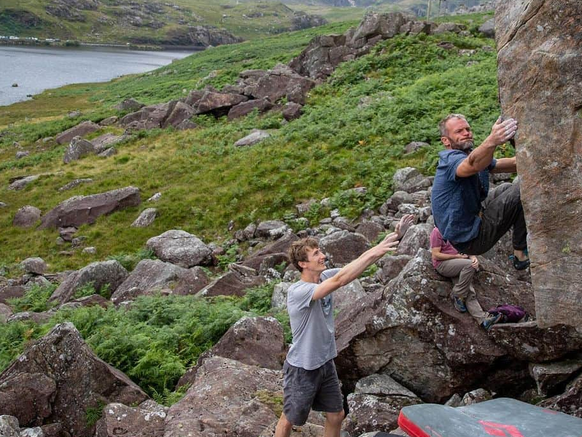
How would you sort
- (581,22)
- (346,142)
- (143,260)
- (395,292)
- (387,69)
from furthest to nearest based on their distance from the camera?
(387,69), (346,142), (143,260), (395,292), (581,22)

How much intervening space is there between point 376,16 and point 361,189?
24.6 meters

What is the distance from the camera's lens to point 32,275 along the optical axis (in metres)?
21.5

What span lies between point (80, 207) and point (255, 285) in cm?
1421

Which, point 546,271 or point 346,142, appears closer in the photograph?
point 546,271

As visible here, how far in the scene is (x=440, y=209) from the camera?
295 inches

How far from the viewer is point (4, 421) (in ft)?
22.8

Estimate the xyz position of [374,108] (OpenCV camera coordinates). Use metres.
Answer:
(4.37, -5.74, 27.85)

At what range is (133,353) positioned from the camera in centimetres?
1077

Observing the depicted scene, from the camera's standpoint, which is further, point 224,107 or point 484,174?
point 224,107

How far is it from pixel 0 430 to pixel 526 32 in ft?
27.8

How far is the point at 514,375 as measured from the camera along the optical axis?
7977 millimetres

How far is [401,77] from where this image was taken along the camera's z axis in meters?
32.9

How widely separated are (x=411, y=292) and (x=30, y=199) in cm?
2756

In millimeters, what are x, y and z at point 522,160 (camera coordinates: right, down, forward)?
(3063, -774, 7085)

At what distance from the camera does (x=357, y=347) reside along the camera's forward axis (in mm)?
8758

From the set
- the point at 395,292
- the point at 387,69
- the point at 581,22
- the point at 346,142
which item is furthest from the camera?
the point at 387,69

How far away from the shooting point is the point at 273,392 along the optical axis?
8684 millimetres

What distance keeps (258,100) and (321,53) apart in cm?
762

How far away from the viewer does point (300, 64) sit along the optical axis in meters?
42.6

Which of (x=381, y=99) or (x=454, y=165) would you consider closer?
(x=454, y=165)

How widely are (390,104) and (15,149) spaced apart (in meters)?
31.6

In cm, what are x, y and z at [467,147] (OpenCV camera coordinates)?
(243, -98, 735)
